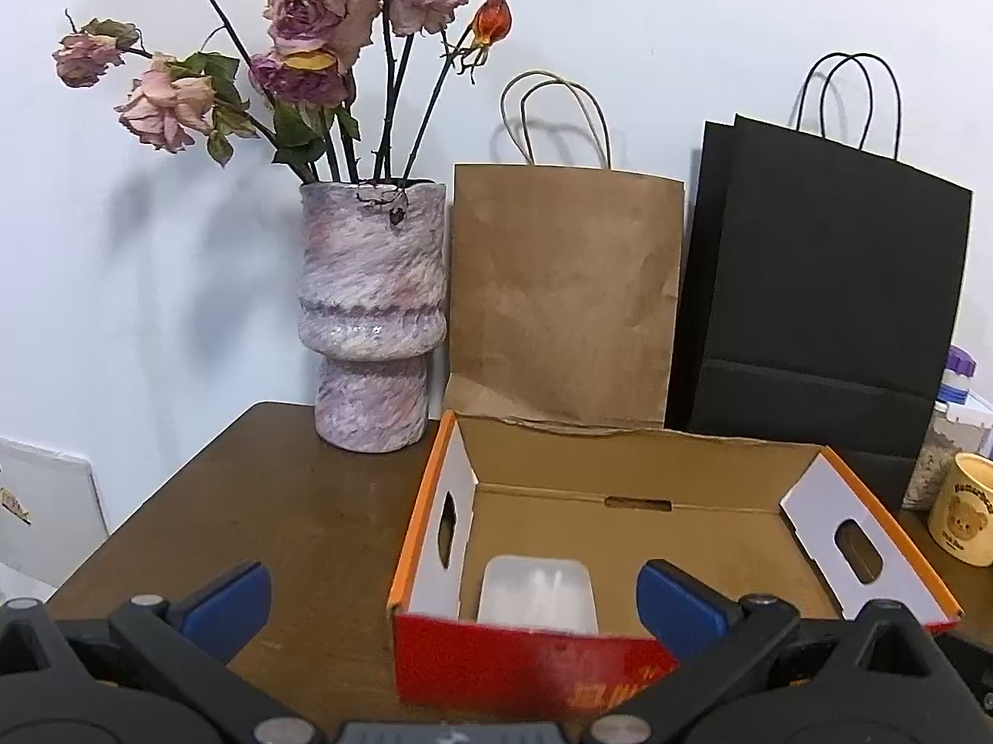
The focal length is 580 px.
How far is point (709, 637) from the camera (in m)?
0.10
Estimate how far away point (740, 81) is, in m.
0.43
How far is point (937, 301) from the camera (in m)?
0.37
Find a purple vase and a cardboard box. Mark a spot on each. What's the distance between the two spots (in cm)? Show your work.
Purple vase: pixel (374, 269), depth: about 44.8 cm
Cardboard box: pixel (747, 515), depth: about 45.8 cm
Offset in the image plane: about 38.3 cm
Depth offset = 45.8 - 44.8 = 1.0 cm
Straight-line distance = sqrt(offset in the image plane^2 + depth offset^2) = sqrt(38.3^2 + 1.0^2) = 38.3 cm
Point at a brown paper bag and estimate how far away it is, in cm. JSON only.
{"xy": [566, 258], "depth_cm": 47.9}
